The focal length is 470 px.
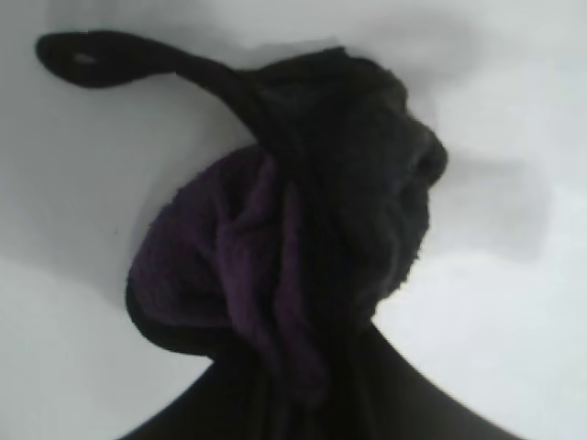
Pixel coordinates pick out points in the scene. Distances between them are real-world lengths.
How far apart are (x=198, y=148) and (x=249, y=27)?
33 millimetres

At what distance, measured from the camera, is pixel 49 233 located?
134mm

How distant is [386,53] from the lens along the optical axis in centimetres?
11.5

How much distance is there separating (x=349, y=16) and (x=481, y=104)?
0.041 m

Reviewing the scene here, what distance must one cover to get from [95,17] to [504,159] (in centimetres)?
10.9

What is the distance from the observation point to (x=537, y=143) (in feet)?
0.412

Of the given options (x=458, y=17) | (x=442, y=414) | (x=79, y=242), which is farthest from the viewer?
(x=79, y=242)

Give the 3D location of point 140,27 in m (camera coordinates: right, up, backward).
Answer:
(-0.037, 0.043, -0.112)

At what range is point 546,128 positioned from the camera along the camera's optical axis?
0.407 feet

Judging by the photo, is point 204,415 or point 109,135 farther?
point 109,135

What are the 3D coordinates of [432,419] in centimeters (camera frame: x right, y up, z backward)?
(1.9, -3.0, -6.7)

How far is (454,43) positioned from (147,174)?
0.085m

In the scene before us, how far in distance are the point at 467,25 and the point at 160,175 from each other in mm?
86

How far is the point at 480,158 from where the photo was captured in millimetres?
127

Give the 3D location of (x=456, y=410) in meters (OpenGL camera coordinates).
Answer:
(0.024, -0.030, -0.070)

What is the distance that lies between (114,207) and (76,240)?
1.6cm

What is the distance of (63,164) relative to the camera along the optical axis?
0.127 meters

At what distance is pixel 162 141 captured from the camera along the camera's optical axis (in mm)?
124

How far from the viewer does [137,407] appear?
0.158 m

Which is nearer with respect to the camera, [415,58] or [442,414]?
[442,414]

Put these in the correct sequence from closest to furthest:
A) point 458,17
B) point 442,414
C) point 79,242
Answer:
point 442,414, point 458,17, point 79,242

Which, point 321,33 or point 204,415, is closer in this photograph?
point 204,415

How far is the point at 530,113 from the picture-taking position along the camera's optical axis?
12.3 centimetres
